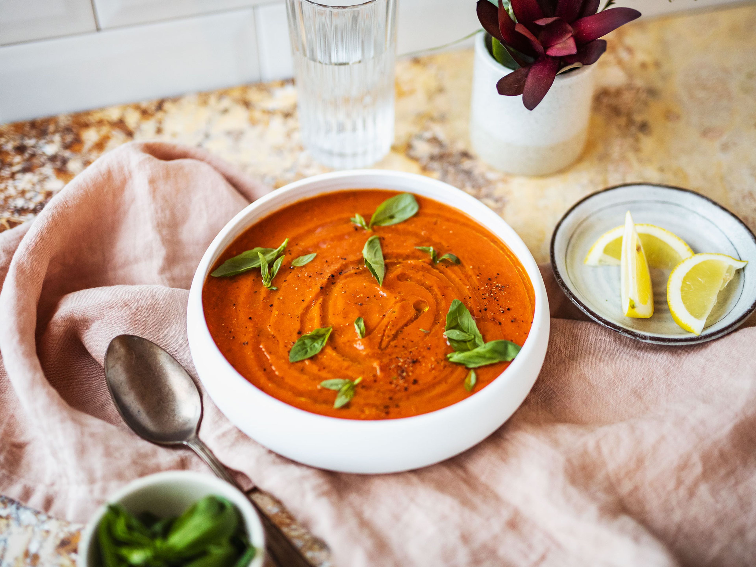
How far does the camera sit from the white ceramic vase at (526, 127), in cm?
Roughly 66.7cm

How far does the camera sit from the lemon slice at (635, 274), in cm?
Roughly 59.5cm

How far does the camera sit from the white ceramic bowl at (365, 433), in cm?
Roughly 51.1cm

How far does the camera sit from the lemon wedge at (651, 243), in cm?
Roughly 62.6cm

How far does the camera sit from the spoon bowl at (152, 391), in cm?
Roughly 56.1cm

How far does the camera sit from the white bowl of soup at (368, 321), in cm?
Roughly 56.3cm

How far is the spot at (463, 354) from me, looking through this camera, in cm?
Roughly 53.9cm

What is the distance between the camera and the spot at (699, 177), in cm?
Roughly 70.6cm

